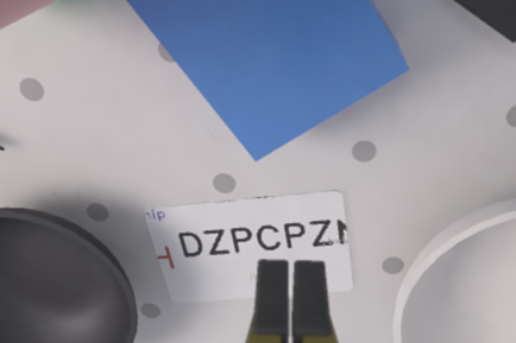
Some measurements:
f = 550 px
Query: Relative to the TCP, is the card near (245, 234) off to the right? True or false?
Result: false
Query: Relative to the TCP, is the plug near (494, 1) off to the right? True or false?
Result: true
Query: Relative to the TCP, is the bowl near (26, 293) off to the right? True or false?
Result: false
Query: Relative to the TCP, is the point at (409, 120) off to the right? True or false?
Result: true
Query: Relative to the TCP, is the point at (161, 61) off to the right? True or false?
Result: false
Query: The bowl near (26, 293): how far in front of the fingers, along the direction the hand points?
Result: Looks like 11.1 centimetres.
